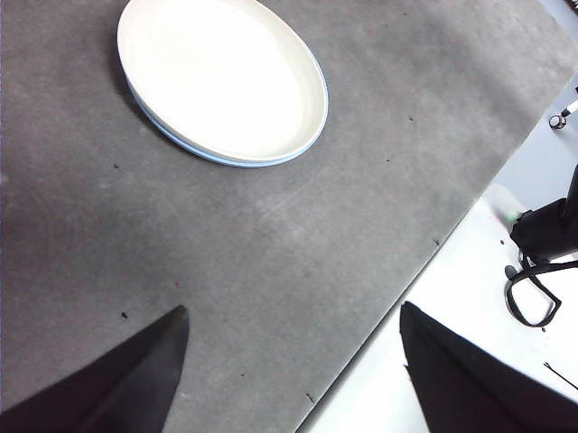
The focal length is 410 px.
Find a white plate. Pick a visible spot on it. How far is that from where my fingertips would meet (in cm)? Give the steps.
Where the fingertips would meet: pixel (299, 315), depth ≈ 12.3 cm
White plate: pixel (222, 78), depth ≈ 41.5 cm
Ahead = object depth - fingertip depth = 41.5 - 12.3 = 29.2 cm
Right of the fingertips ≈ -7.5 cm
Down from the fingertips ≈ -17.0 cm
Total distance = √(ahead² + right² + down²) = √(29.2² + (-7.5)² + (-17.0)²) = 34.6 cm
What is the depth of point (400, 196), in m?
0.456
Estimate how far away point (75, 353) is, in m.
0.280
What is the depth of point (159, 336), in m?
0.100
